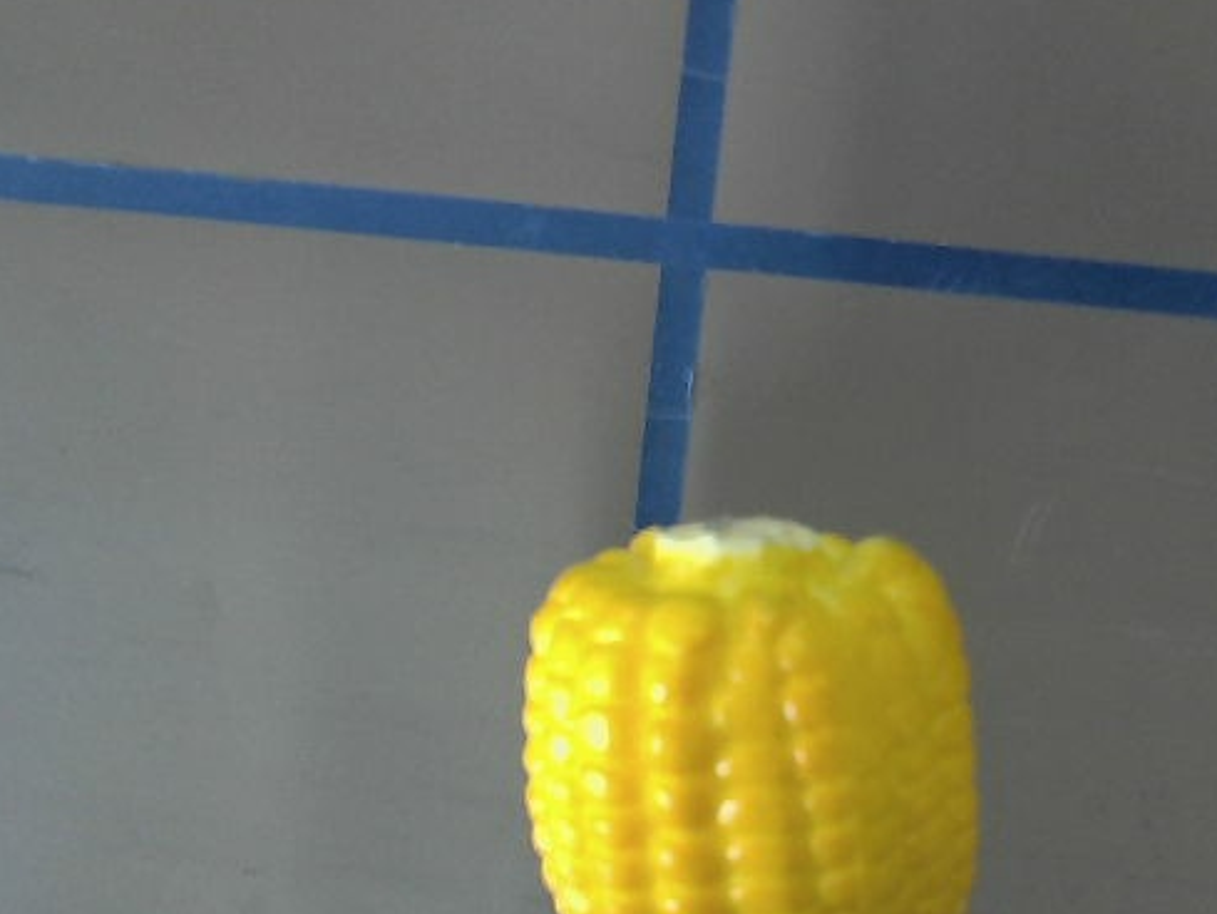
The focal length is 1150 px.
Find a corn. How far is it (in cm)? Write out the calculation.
Pixel: (748, 723)
Endpoints: (535, 838), (974, 838)
Size in pixels = 974 - 535 = 439 px
True size ~ 5.0 cm
Distance from the camera = focal length * true size / size in pixels = 1150 * 5.0 / 439 = 13.1 cm
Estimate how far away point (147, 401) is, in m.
0.232
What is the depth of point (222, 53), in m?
0.224
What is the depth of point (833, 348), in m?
0.230
